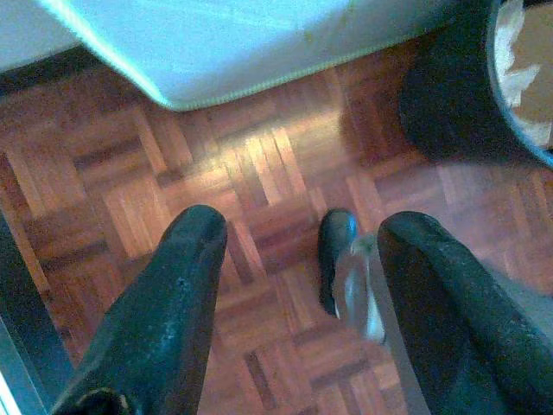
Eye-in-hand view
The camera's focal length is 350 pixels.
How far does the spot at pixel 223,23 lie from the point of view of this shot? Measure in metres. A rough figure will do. 0.33 metres
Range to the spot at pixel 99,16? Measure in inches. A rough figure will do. 10 inches
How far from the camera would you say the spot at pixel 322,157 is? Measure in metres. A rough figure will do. 0.64 metres
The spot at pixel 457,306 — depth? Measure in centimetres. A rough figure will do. 6 centimetres
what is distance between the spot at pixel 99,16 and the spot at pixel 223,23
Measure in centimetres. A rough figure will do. 11 centimetres
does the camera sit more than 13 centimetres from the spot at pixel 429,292 nope
